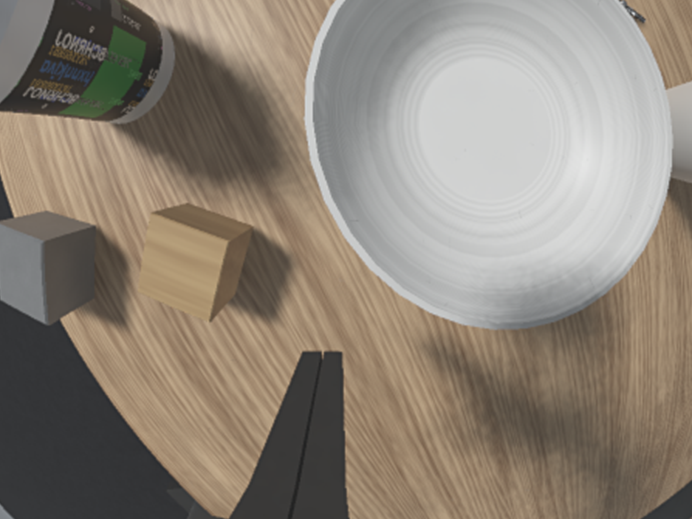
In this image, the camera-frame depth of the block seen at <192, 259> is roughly 151 mm.
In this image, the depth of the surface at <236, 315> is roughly 202 mm.
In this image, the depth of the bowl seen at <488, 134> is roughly 170 mm.
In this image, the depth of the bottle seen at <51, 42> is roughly 77 mm.
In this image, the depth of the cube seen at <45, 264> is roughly 145 mm.
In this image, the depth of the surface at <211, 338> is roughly 207 mm.
